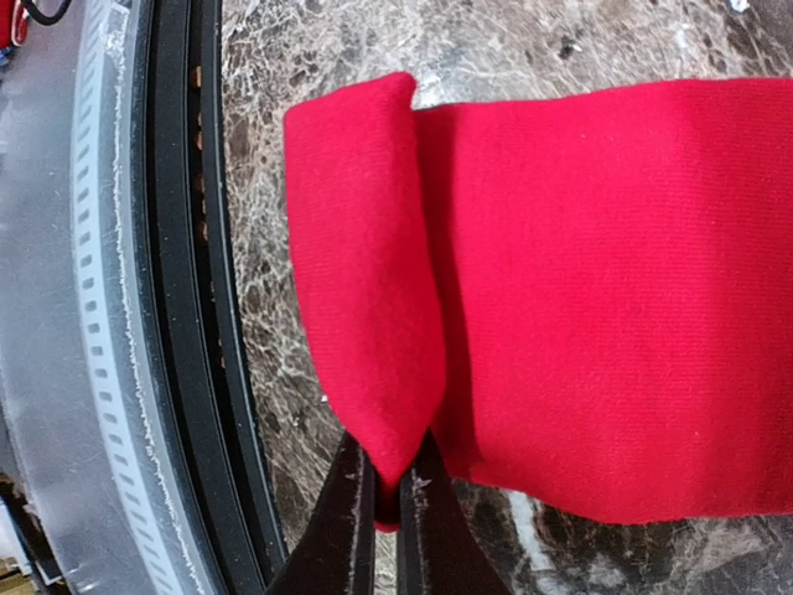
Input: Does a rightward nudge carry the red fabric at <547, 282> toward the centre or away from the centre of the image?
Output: away from the centre
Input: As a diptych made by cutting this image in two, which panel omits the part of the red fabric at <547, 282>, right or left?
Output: left
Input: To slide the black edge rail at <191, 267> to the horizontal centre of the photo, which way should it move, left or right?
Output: right
